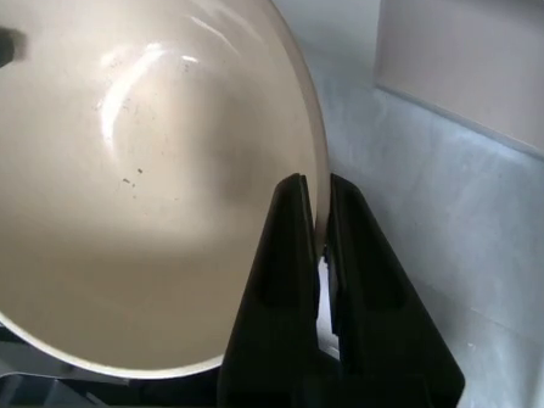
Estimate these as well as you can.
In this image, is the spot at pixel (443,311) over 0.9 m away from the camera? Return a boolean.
False
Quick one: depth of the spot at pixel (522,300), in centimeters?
Roughly 60.6 cm.
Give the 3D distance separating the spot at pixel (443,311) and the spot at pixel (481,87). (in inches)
Roughly 13.9 in.
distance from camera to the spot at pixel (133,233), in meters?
Roughly 0.184 m.
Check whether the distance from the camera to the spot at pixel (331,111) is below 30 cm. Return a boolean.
False
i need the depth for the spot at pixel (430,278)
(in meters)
Roughly 0.645 m.
